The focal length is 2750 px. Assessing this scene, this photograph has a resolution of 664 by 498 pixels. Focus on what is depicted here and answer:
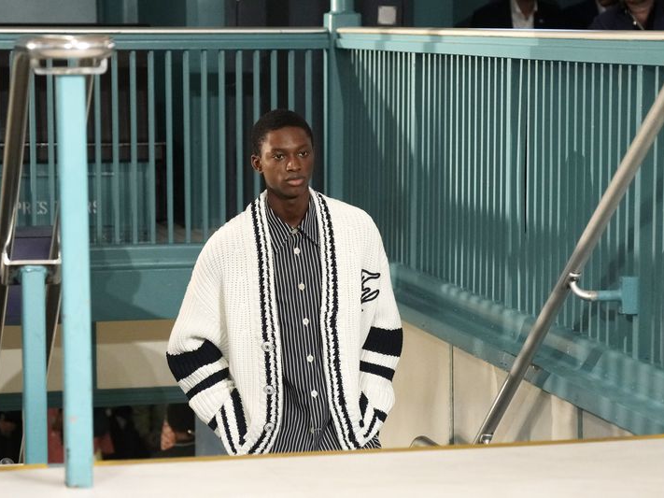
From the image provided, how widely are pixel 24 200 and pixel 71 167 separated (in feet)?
37.9

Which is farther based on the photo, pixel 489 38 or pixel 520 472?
pixel 489 38

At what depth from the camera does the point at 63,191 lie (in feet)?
14.2

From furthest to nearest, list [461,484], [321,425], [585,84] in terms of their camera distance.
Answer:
[585,84] → [321,425] → [461,484]

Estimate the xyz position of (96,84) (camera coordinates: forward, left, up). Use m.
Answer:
(14.10, 1.21, 0.84)

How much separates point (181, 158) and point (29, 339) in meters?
13.7

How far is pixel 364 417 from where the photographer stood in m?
7.48

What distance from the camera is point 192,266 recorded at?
48.5ft

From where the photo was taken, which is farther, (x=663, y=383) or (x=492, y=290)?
(x=492, y=290)

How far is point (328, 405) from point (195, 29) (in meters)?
7.36

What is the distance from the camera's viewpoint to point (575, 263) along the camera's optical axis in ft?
28.1

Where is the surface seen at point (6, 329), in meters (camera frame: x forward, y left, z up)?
(16.66, 1.98, -0.49)

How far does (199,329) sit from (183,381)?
179 millimetres

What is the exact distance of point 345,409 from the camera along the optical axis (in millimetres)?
7316

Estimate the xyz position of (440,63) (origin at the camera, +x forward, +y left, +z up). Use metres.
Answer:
(11.93, -0.47, 0.81)

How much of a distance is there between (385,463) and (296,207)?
285cm

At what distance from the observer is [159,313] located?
48.1 ft

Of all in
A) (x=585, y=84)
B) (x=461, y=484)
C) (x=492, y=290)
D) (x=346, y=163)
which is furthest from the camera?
(x=346, y=163)

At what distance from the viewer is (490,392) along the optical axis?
10.8m

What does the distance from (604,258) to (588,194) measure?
38cm

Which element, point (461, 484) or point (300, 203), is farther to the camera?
point (300, 203)

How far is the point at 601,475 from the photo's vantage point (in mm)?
4565

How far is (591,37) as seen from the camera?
9.02m
